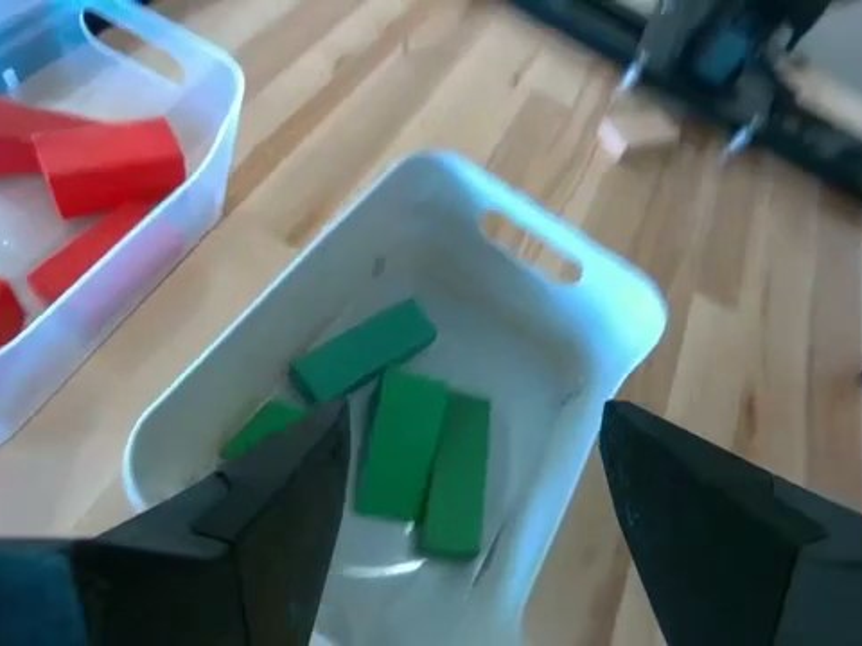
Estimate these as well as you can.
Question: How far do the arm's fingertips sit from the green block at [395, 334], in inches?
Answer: Around 7.2in.

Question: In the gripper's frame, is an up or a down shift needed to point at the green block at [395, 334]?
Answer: Down.

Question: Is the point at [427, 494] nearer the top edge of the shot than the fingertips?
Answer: No.

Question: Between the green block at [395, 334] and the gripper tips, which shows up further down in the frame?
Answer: The gripper tips.

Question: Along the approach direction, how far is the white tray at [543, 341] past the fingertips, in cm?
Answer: Around 20.1cm.

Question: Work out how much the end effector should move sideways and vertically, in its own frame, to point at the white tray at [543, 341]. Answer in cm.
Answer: 4.9cm to the right, 6.0cm down.

